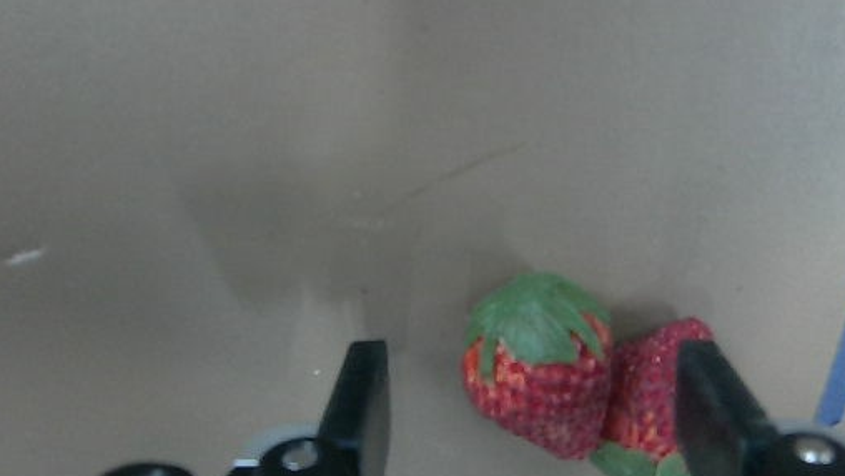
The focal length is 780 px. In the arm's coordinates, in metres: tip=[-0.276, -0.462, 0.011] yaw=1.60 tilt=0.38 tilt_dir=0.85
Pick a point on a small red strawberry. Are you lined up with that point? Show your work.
Small red strawberry: at (536, 368)
Spot straight below the gripper: (533, 381)
Gap right in the picture ≈ -0.003 m
Gap up in the picture ≈ 0.011 m
Picture right, in the arm's axes = (cos(yaw), sin(yaw)) = (cos(1.60), sin(1.60)) = (-0.029, 1.000)
Picture up, in the arm's axes = (-sin(yaw), cos(yaw)) = (-1.000, -0.029)
Move = gap right · picture right + gap up · picture up = -0.003 · (-0.029, 1.000) + 0.011 · (-1.000, -0.029) = (-0.011, -0.003) m
New position = tip + move = (-0.276, -0.462) + (-0.011, -0.003) = (-0.287, -0.465) m
Distance to move = √((-0.011)² + (-0.003)²) = 0.011 m
Lined up (within 0.02 m)? 0.011 < 0.02, so yes
